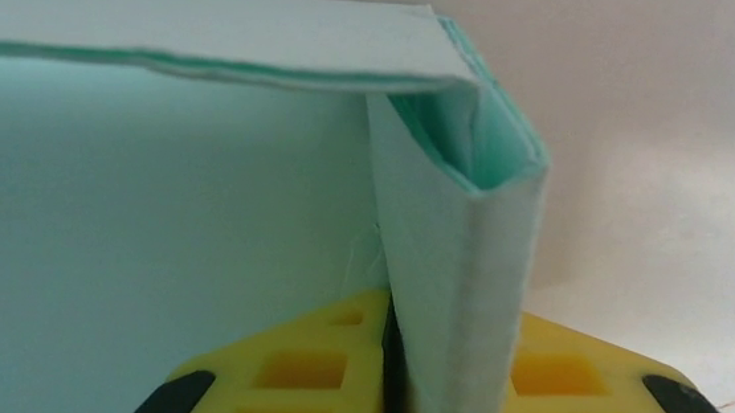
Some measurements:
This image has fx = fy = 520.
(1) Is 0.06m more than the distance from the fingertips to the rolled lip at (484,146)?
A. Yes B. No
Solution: A.
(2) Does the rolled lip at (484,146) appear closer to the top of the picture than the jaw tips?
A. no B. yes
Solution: B.
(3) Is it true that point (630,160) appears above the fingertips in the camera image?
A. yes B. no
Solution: A.
